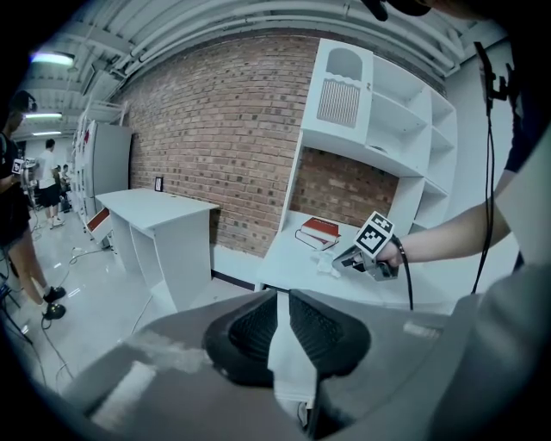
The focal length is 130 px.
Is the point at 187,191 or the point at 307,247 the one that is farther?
the point at 187,191

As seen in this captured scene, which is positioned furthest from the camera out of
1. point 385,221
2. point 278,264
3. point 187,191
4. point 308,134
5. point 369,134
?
point 187,191

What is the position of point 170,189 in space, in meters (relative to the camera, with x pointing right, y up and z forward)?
(-1.072, 0.346, 1.049)

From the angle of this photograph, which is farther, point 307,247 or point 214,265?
point 214,265

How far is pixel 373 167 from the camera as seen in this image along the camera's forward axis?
74.5 centimetres

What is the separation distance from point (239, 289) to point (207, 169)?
1117 mm

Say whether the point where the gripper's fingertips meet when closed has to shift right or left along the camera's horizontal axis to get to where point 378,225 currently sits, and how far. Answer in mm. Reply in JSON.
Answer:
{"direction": "right", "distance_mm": 214}

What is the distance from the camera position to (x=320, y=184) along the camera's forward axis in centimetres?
84.6

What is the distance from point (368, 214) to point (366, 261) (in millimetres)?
742

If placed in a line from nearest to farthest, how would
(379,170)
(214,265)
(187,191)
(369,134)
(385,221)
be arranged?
(385,221)
(369,134)
(379,170)
(187,191)
(214,265)

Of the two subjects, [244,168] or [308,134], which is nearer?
[308,134]

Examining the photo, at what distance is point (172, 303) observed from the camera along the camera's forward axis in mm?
656

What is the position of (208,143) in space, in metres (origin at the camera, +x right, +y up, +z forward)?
(-0.566, 0.649, 0.874)

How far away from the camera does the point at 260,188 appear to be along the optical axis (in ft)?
3.022

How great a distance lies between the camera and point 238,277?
1.152 meters

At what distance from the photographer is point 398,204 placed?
65.7cm

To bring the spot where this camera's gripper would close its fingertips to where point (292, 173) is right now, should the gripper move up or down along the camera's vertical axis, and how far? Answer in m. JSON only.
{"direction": "up", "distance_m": 0.286}

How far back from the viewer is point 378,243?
244mm

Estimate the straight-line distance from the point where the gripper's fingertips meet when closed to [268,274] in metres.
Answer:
0.261

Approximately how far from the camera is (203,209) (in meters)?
0.828

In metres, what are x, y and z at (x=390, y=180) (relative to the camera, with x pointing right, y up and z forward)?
(0.801, 0.314, 0.742)

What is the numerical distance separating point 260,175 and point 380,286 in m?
0.925

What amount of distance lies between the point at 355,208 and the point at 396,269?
27.41 inches

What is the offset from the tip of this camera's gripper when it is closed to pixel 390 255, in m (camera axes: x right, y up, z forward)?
(0.246, -0.019, 0.129)

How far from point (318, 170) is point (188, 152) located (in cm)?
109.2

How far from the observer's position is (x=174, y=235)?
61.9cm

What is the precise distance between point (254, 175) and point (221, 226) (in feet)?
1.712
